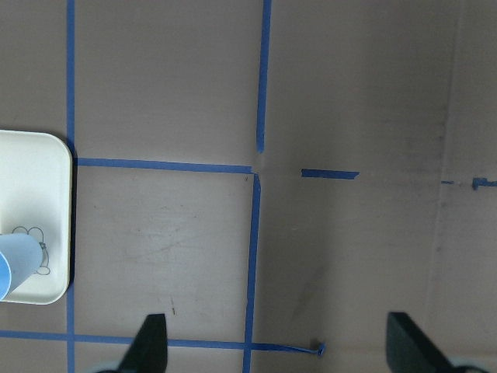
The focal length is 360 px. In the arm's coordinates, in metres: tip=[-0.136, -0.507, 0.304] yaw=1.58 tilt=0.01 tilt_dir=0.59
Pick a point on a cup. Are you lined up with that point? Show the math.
Cup: pixel (21, 254)
Where the gripper would land: (258, 205)
Offset right in the image ≈ -0.279 m
Offset up in the image ≈ -0.046 m
Image right, in the arm's axes = (cos(yaw), sin(yaw)) = (cos(1.58), sin(1.58)) = (-0.009, 1.000)
Image up, in the arm's axes = (-sin(yaw), cos(yaw)) = (-1.000, -0.009)
Move = offset right × image right + offset up × image up = -0.279 × (-0.009, 1.000) + (-0.046) × (-1.000, -0.009) = (0.049, -0.279) m
Target = tip + move = (-0.136, -0.507) + (0.049, -0.279) = (-0.087, -0.786) m
Distance to move = √(0.049² + (-0.279)²) = 0.283 m
Lined up (within 0.02 m)? 0.283 ≥ 0.02, so no
